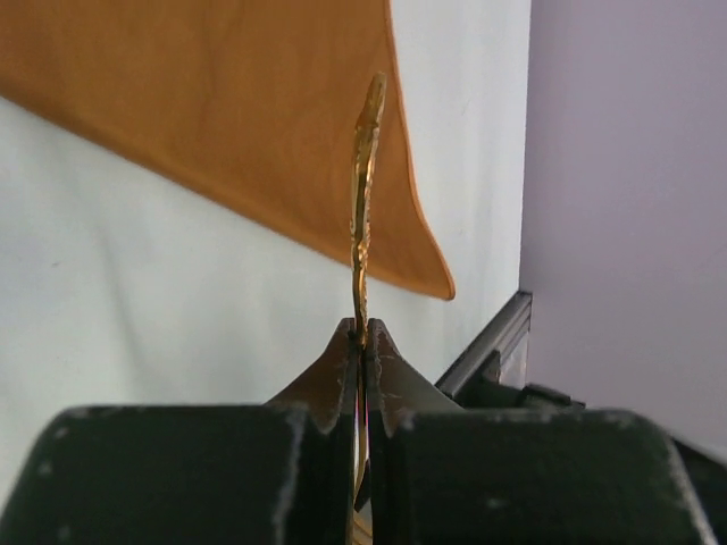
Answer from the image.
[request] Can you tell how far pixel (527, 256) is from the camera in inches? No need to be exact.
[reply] around 33 inches
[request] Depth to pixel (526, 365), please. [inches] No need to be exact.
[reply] around 35 inches
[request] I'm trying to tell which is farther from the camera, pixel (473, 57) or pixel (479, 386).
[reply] pixel (479, 386)
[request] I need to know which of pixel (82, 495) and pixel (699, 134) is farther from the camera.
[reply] pixel (699, 134)
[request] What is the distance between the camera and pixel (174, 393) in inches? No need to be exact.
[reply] around 9 inches
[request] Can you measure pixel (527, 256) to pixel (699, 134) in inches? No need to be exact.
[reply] around 12 inches
